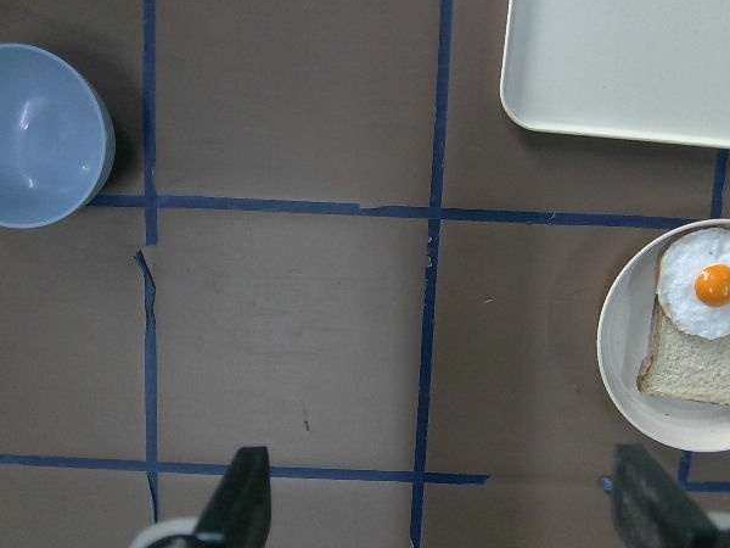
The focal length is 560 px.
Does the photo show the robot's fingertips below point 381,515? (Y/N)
N
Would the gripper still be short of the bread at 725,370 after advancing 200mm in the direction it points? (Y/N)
Y
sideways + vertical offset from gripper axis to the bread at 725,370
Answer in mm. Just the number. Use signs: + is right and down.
[271, 76]
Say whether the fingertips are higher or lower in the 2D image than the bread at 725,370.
lower
